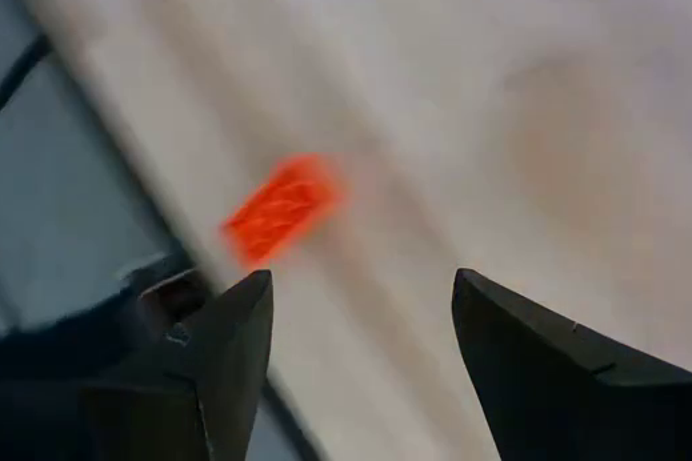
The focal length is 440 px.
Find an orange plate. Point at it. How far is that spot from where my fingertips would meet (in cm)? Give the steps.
Where the fingertips would meet: pixel (372, 292), depth ≈ 10.9 cm
Orange plate: pixel (294, 200), depth ≈ 22.3 cm
Ahead = object depth - fingertip depth = 22.3 - 10.9 = 11.4 cm
Right of the fingertips ≈ -2.9 cm
Down from the fingertips ≈ -2.8 cm
Total distance = sqrt(ahead^2 + right^2 + down^2) = sqrt(11.4^2 + (-2.9)^2 + (-2.8)^2) = 12.1 cm
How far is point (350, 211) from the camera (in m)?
0.234
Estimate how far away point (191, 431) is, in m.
0.055
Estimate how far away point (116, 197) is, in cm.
29.4
